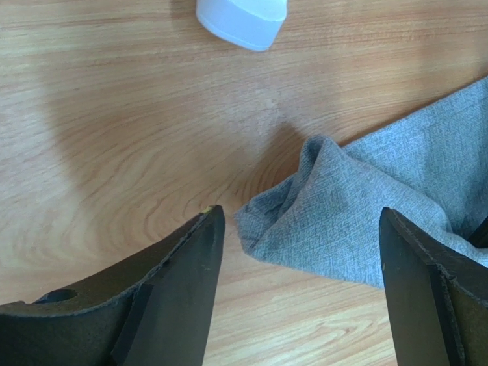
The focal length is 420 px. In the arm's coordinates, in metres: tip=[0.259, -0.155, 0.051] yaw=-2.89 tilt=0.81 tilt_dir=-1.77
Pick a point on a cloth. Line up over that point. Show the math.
Cloth: pixel (431, 167)
Where the gripper would land: (266, 196)
Error right in the image ≈ 0.095 m
Error up in the image ≈ 0.007 m
Image right, in the arm's axes = (cos(yaw), sin(yaw)) = (cos(-2.89), sin(-2.89)) = (-0.969, -0.249)
Image up, in the arm's axes = (-sin(yaw), cos(yaw)) = (0.249, -0.969)
Move = error right × image right + error up × image up = 0.095 × (-0.969, -0.249) + 0.007 × (0.249, -0.969) = (-0.090, -0.030) m
New position = tip + move = (0.259, -0.155) + (-0.090, -0.030) = (0.169, -0.185) m
Length of the move = √((-0.090)² + (-0.030)²) = 0.095 m
Already lined up (within 0.02 m)? 0.095 ≥ 0.02, so no
